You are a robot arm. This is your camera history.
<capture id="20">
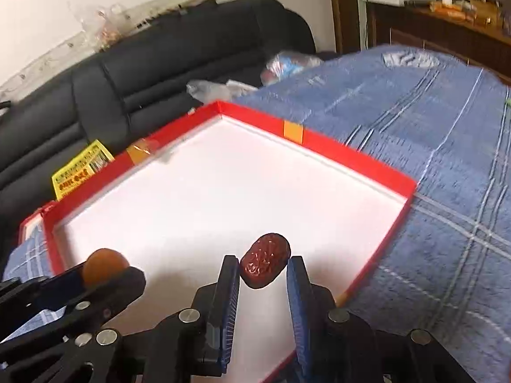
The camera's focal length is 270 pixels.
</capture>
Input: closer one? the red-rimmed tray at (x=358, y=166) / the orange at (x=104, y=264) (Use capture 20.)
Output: orange
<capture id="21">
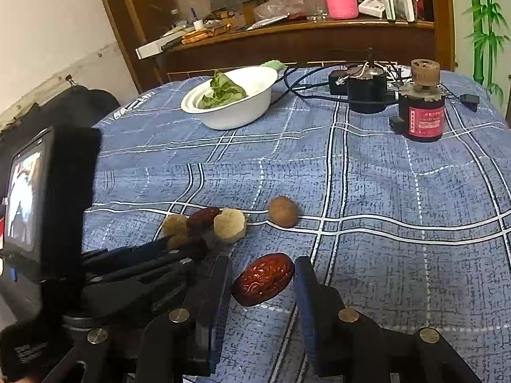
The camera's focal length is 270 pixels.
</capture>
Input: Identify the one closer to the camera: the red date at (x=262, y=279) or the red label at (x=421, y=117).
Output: red date
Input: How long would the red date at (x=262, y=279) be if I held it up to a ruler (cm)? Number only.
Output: 3.1
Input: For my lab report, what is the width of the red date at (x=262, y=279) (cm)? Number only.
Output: 1.8
